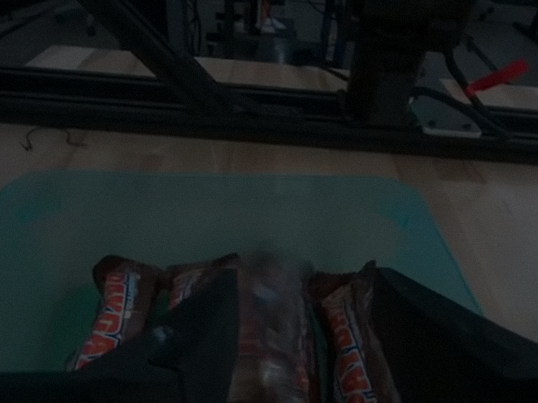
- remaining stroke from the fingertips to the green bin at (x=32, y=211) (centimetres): 7.2
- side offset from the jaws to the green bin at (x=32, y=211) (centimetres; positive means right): -11.9
